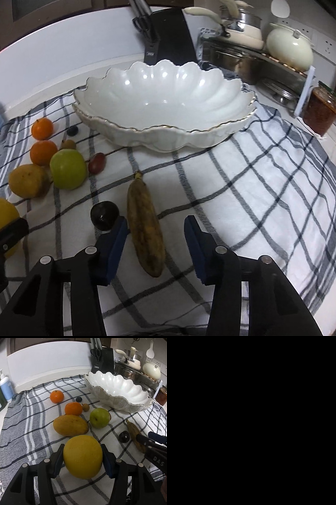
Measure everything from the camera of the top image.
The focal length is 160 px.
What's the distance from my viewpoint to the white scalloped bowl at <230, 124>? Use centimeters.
13.9 cm
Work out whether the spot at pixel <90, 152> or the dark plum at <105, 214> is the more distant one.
the spot at pixel <90, 152>
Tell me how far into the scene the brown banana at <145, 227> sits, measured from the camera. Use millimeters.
119 mm
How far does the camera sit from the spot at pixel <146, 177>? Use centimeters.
18.4 cm
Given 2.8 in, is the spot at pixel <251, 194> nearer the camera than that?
no
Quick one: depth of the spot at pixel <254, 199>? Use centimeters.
16.9 cm
